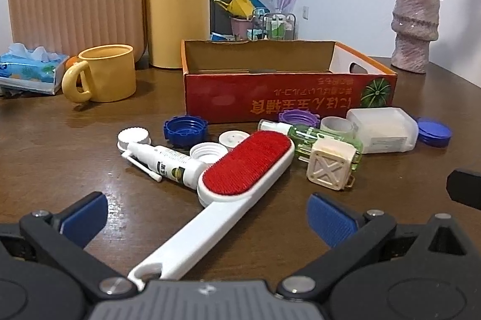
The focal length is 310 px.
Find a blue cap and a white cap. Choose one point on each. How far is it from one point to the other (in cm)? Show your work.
Blue cap: at (185, 132), depth ≈ 39.8 cm
White cap: at (283, 128), depth ≈ 36.6 cm
Gap in the image plane ≈ 11.9 cm
Depth gap = 39.8 - 36.6 = 3.2 cm
Distance = sqrt(gap in the image plane^2 + depth gap^2) = sqrt(11.9^2 + 3.2^2) = 12.3 cm
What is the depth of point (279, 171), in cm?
30.3
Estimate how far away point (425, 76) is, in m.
0.667
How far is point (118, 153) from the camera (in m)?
0.367
